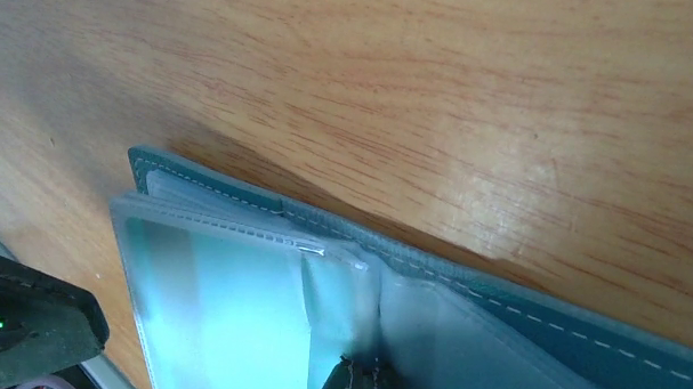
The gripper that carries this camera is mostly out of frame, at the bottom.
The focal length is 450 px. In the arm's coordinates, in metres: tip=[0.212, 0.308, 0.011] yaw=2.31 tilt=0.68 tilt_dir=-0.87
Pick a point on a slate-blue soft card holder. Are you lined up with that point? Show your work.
Slate-blue soft card holder: pixel (675, 385)
Going straight down, the gripper lands at: (376, 375)
Error right in the picture ≈ 0.050 m
Error up in the picture ≈ 0.028 m (as if seen from straight overhead; perspective puts the point's pixel below the landing spot)
Picture right, in the arm's axes = (cos(yaw), sin(yaw)) = (cos(2.31), sin(2.31)) = (-0.674, 0.739)
Picture up, in the arm's axes = (-sin(yaw), cos(yaw)) = (-0.739, -0.674)
Move = error right × picture right + error up × picture up = 0.050 × (-0.674, 0.739) + 0.028 × (-0.739, -0.674) = (-0.054, 0.018) m
New position = tip + move = (0.212, 0.308) + (-0.054, 0.018) = (0.158, 0.326) m
Distance to move = √((-0.054)² + 0.018²) = 0.057 m
Lined up (within 0.02 m)? 0.057 ≥ 0.02, so no
